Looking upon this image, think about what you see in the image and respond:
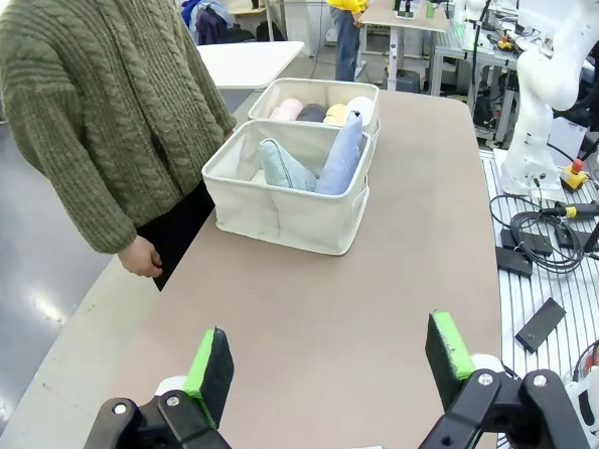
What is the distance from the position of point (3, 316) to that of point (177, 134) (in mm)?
1907

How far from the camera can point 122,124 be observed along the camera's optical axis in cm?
57.8

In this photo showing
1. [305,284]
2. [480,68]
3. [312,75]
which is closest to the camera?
[305,284]

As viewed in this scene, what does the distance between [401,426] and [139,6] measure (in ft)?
2.70

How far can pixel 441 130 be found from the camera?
0.97 metres

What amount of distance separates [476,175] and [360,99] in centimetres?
34.8

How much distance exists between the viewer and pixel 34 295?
171.5cm

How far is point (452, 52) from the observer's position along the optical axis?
214.9cm

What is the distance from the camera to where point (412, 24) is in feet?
7.07

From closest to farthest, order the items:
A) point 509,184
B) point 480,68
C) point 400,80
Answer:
1. point 509,184
2. point 480,68
3. point 400,80

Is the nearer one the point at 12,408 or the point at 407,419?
the point at 407,419

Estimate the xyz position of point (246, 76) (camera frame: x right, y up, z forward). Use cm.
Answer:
(-21.3, 60.2, 138.8)

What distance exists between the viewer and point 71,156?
19.79 inches

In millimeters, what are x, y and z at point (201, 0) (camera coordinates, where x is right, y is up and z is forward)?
(-895, 2088, 2877)

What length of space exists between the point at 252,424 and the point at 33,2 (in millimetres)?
734

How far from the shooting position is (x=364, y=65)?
148.51 inches

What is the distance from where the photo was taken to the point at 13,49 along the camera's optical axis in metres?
0.39

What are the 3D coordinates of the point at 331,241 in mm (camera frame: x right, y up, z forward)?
(58, -30, 651)

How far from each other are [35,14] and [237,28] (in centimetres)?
329.2

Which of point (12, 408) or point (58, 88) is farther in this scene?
point (12, 408)

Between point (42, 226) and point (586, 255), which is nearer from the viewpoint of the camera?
point (586, 255)

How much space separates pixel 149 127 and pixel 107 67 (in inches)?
5.90

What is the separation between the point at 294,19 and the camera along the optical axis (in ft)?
12.34
